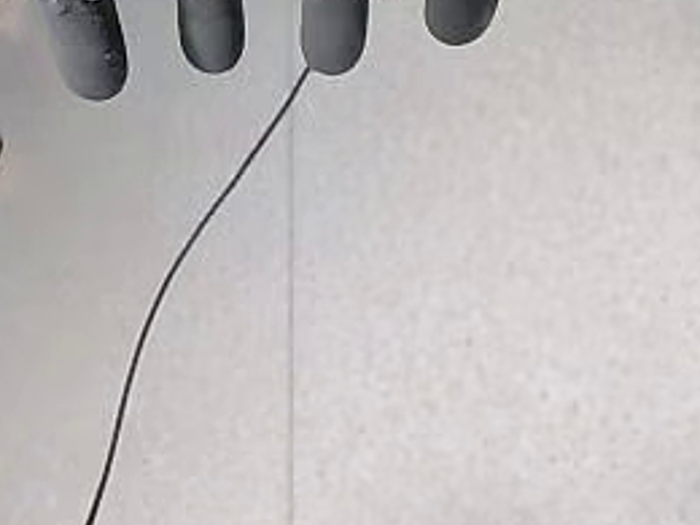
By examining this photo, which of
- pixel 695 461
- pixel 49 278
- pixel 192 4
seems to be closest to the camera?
pixel 192 4

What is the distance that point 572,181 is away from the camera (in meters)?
0.557

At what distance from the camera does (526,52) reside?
616mm

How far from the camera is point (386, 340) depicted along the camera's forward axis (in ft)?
1.915

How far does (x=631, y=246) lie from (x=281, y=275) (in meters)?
0.262

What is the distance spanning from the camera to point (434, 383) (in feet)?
1.808

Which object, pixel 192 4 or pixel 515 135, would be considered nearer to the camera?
pixel 192 4

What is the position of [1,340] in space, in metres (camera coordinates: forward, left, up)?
(0.841, 0.355, -0.079)

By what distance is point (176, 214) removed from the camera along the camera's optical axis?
76.4 centimetres

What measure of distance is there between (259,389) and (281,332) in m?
0.045

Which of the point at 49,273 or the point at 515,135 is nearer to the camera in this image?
the point at 515,135

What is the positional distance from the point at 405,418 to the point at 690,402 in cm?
16.8

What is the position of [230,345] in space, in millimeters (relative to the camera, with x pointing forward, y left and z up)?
(664, 95, -66)

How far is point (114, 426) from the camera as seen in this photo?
69.7 cm

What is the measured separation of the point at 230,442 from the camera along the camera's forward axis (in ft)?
2.047

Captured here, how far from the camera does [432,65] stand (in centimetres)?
66.2

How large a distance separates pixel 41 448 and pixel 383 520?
14.17 inches

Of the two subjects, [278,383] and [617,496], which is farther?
[278,383]

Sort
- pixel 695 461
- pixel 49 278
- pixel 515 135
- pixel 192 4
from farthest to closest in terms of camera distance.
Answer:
pixel 49 278, pixel 515 135, pixel 695 461, pixel 192 4

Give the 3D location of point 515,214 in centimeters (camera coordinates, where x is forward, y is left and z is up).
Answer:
(57.0, -10.8, 3.2)

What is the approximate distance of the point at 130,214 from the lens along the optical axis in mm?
804

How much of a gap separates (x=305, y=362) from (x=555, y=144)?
22.8 centimetres

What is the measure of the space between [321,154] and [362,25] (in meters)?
0.506
